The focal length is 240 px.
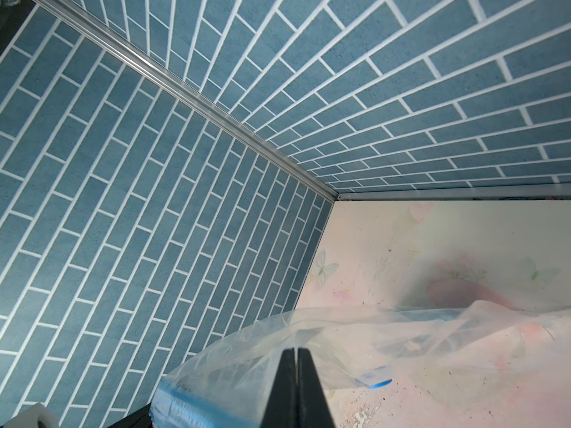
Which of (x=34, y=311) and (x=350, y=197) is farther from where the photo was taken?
(x=350, y=197)

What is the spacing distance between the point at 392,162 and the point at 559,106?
0.903 ft

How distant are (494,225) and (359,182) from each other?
0.345 metres

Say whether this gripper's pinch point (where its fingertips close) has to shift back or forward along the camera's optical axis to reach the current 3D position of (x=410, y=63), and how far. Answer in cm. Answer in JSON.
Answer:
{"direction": "forward", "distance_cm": 22.2}

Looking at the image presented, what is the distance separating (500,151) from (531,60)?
160 mm

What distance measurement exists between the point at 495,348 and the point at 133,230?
733 millimetres

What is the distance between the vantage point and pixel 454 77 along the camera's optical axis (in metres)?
0.307

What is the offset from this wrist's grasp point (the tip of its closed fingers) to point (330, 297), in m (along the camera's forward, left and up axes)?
(0.560, -0.122, -0.161)

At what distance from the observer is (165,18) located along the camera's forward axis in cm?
43.2

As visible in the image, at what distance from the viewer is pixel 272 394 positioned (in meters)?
0.070

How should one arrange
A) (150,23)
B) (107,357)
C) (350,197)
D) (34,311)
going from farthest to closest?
(350,197)
(107,357)
(34,311)
(150,23)

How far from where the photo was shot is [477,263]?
41.6cm

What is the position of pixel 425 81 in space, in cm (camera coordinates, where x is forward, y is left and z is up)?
(32.8, -19.0, 16.8)

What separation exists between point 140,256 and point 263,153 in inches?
16.25

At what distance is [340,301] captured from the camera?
62.2cm

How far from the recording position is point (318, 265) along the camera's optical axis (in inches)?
29.44

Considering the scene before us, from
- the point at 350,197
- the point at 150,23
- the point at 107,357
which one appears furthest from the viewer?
the point at 350,197

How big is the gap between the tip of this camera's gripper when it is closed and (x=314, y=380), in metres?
0.021

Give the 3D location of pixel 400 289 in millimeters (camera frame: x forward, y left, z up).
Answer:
(509, -247, -151)

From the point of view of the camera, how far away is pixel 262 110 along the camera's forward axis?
569mm

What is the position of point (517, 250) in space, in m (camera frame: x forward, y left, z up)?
(0.379, -0.376, -0.056)

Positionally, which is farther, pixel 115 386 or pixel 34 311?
pixel 115 386

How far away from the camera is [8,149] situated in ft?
1.562

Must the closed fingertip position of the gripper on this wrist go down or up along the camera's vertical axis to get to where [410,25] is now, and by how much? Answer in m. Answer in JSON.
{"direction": "up", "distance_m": 0.253}

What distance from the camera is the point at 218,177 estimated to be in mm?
676

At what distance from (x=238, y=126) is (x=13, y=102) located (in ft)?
1.445

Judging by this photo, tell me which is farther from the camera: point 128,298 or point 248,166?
point 248,166
